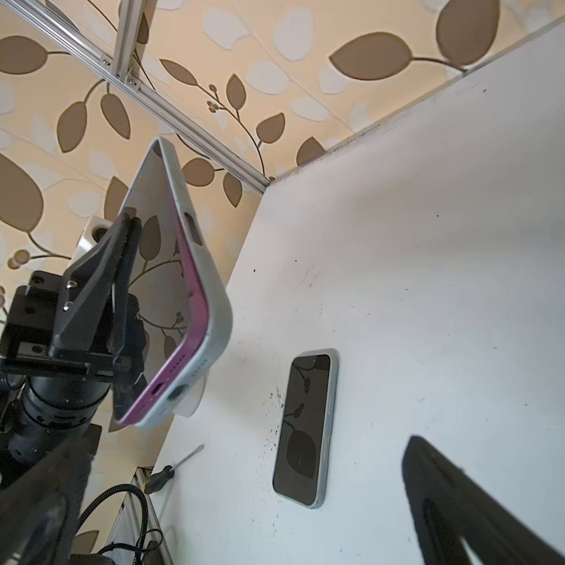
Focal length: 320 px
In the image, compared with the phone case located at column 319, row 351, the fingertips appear lower.
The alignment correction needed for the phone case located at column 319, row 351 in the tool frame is 10.1 cm right and 17.9 cm down.
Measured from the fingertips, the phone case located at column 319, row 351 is 33.2 cm away.
